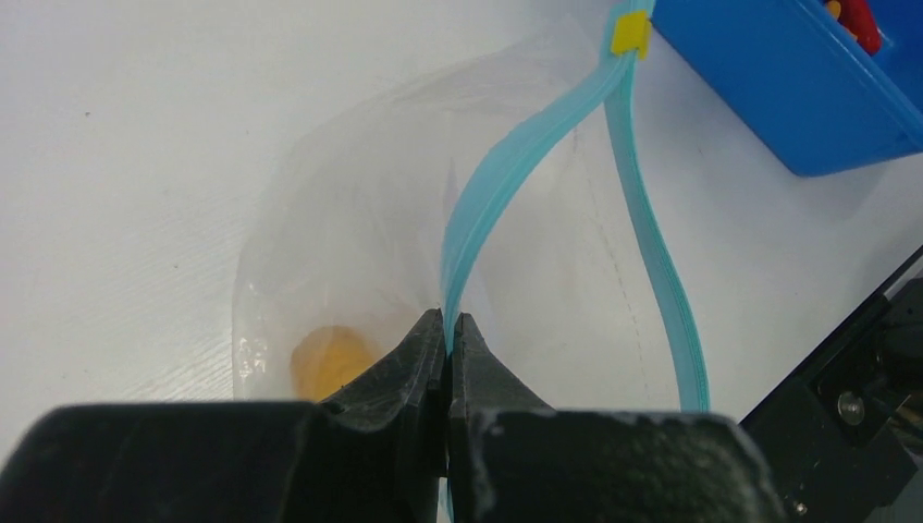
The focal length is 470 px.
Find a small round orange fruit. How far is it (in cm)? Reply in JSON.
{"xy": [334, 354], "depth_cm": 32.6}
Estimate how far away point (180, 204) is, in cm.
32.7
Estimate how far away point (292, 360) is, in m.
0.320
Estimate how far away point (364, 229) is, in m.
0.351
